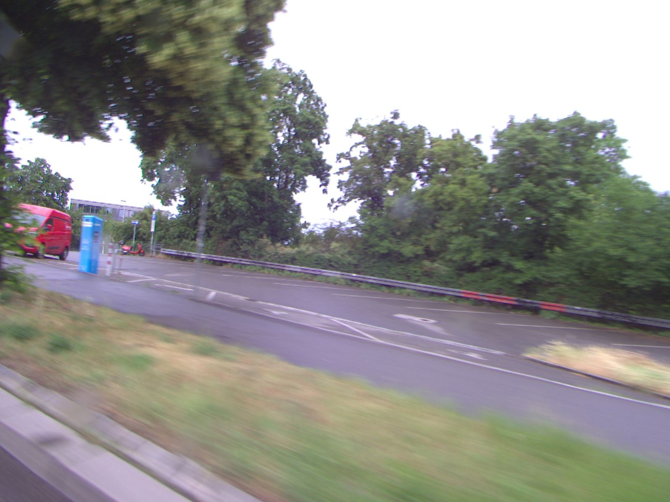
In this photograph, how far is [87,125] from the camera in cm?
910

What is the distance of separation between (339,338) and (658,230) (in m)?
15.1

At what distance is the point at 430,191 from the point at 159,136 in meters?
16.1

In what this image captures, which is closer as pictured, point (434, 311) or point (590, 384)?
point (590, 384)

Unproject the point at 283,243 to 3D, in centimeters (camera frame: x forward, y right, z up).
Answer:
(3080, -378, 49)

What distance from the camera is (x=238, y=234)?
30831 millimetres

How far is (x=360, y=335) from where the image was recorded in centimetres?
932

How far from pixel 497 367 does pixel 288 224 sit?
22937mm

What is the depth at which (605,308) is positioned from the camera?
20.2 m

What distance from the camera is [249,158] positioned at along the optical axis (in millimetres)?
10658

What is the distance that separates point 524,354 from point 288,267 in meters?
17.7

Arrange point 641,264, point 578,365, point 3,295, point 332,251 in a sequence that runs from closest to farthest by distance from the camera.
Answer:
point 3,295 < point 578,365 < point 641,264 < point 332,251

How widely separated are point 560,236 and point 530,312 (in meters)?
4.08

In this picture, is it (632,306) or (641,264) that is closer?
(641,264)

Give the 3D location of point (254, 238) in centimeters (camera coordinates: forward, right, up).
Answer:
(2845, -544, 82)

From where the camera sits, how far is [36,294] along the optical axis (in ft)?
24.4

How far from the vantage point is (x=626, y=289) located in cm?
1830

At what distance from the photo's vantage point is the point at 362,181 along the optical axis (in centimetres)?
2676

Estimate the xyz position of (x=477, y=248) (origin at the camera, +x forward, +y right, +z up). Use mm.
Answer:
(20788, 6901, 86)

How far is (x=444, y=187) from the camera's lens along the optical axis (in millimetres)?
23522

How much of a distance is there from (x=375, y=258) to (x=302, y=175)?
7363mm

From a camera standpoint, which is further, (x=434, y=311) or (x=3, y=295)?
(x=434, y=311)

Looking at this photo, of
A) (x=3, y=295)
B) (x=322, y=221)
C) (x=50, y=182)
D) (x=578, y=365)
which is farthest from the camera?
(x=50, y=182)
